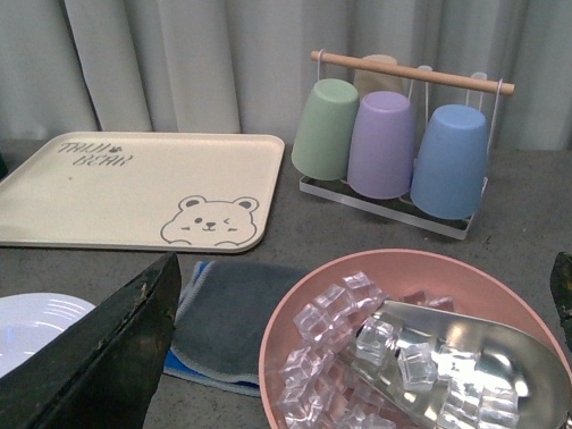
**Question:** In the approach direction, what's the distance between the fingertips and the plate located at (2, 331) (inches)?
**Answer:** 7.7 in

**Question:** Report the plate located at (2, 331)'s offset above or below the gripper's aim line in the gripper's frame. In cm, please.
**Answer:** down by 26.6 cm

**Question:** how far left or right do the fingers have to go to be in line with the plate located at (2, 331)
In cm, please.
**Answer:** left by 29.5 cm

